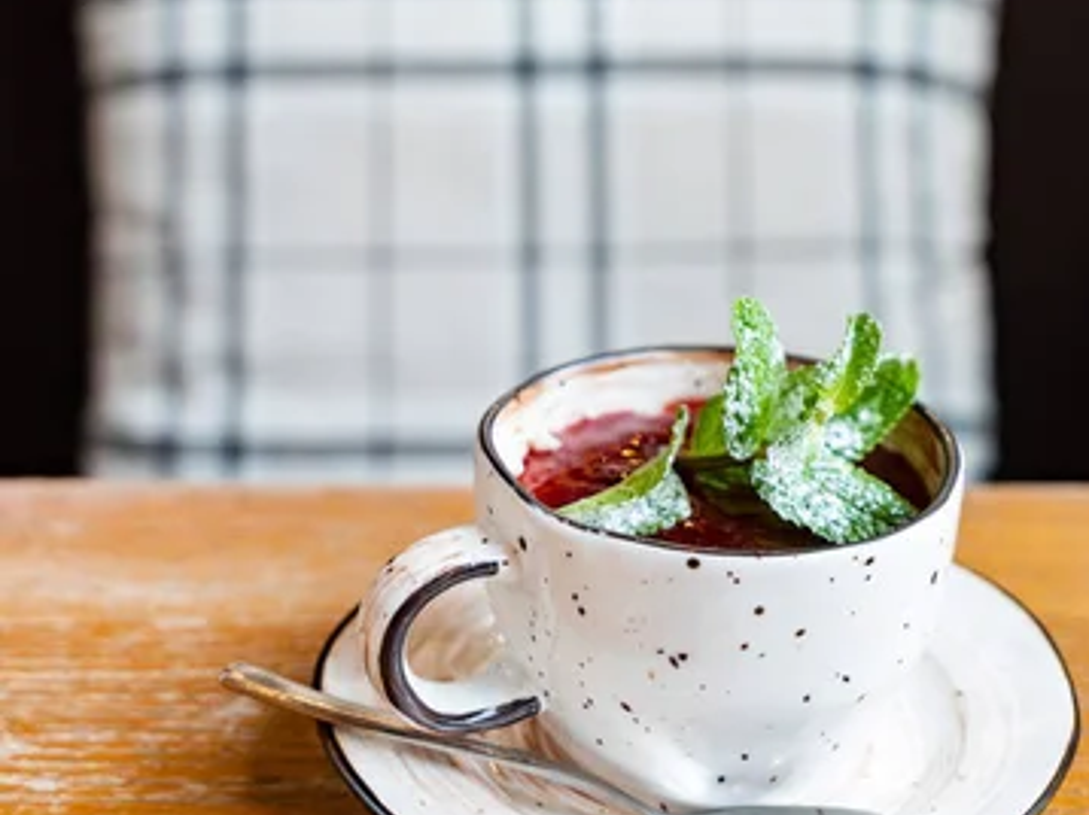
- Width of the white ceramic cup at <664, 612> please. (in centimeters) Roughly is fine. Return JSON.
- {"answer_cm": 10}
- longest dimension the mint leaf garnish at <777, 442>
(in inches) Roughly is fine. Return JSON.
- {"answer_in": 3}
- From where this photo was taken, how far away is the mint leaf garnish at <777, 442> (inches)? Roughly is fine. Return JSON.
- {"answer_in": 27}
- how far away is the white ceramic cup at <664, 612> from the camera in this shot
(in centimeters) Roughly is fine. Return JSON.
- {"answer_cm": 65}
